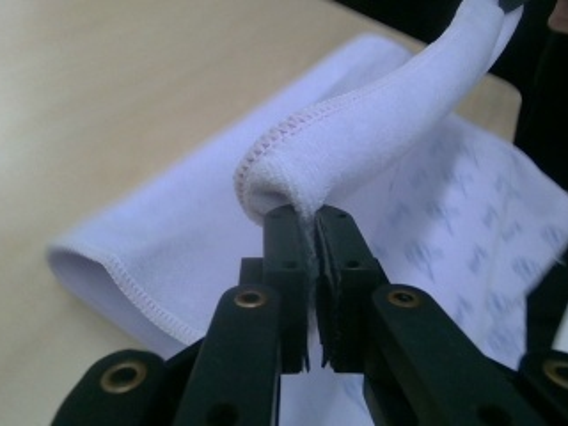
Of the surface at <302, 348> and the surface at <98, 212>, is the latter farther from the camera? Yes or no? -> Yes.
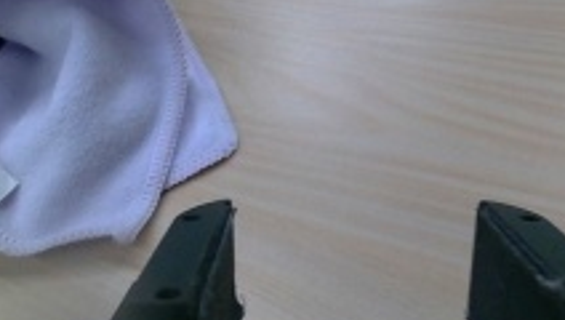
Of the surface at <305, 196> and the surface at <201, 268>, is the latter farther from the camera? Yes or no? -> No.
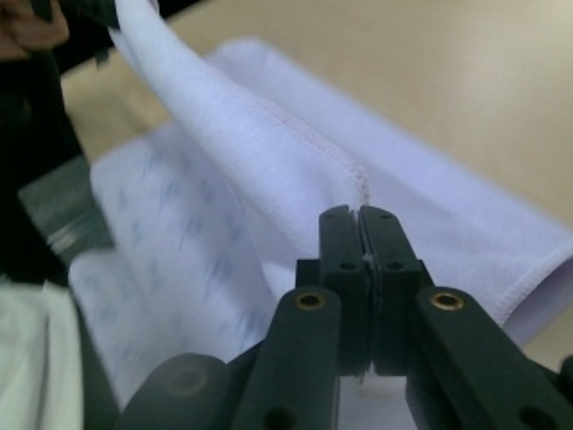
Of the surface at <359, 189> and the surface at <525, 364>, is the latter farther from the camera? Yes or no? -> No.
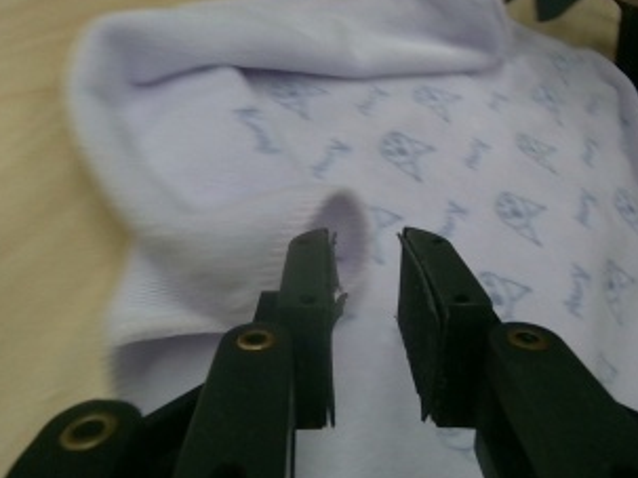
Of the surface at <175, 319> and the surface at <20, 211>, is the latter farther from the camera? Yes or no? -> Yes.
